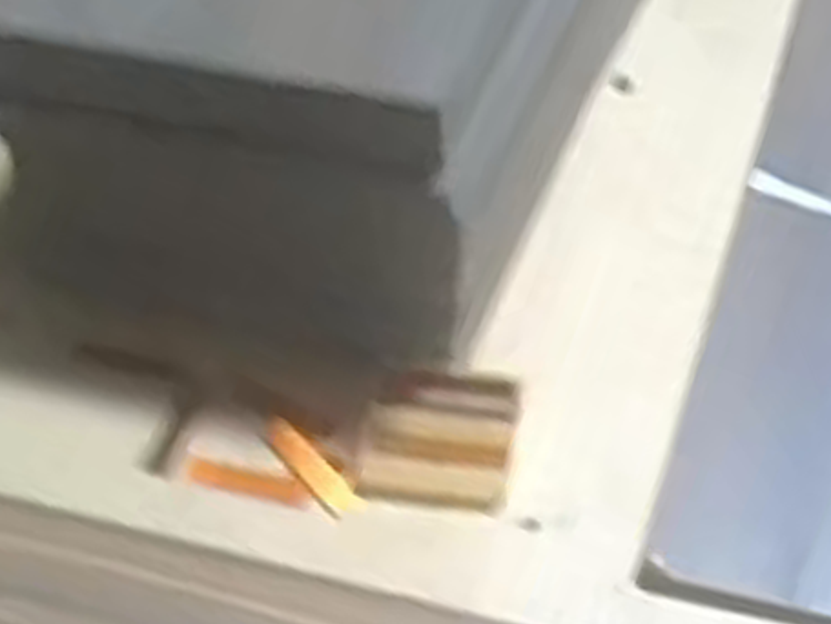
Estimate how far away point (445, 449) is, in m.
0.66
